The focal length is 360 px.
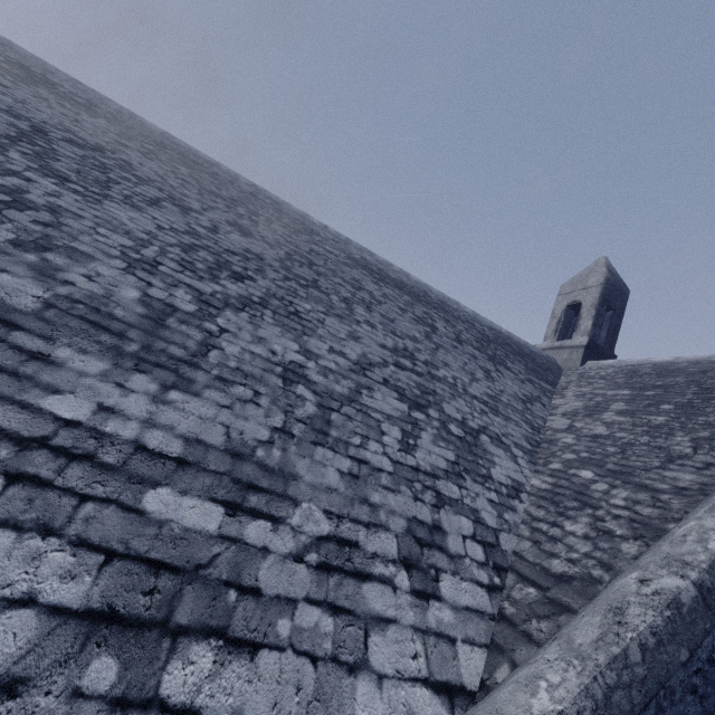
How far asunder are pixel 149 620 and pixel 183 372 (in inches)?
77.6

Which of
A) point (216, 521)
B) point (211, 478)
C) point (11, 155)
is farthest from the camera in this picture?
point (11, 155)

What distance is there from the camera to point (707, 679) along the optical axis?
8.47 feet

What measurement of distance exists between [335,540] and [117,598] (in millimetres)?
1514

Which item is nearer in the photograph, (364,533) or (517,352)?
(364,533)

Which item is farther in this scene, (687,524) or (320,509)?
(687,524)

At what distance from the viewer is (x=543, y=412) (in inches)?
290

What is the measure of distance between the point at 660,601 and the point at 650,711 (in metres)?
0.67

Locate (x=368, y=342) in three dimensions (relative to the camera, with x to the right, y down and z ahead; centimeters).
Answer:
(17, -24, 566)

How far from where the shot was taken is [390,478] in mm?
3791

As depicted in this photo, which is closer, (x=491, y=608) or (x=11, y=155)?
(x=491, y=608)

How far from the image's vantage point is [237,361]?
386 cm

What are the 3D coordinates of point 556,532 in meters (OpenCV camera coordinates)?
(2.25, 1.97, 4.03)

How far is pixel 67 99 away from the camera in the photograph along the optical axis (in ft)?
22.7

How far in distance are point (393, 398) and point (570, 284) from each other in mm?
10354

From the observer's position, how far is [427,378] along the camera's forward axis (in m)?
5.83

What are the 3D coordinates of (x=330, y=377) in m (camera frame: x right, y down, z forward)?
(-0.35, 0.25, 4.51)

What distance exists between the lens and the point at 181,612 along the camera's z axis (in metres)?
2.12

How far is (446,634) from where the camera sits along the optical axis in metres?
2.88

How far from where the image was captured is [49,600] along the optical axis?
1.88 meters

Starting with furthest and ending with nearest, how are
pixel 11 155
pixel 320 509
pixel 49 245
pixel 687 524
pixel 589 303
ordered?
1. pixel 589 303
2. pixel 11 155
3. pixel 49 245
4. pixel 687 524
5. pixel 320 509

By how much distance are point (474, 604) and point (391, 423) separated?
1.98 metres

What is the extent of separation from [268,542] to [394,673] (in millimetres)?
1245
